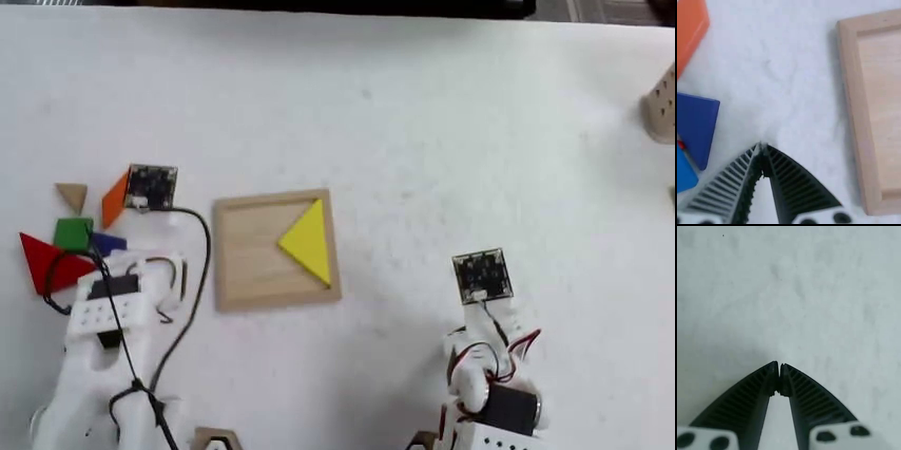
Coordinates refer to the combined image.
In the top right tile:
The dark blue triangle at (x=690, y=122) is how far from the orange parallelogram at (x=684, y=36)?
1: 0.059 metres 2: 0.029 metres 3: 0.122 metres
1
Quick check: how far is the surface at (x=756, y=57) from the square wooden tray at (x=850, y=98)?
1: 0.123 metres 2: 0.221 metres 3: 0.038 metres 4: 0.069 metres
4
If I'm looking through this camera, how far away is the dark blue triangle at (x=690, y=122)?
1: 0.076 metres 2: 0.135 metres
2
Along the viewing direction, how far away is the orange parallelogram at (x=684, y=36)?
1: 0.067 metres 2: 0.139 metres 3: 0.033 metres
2
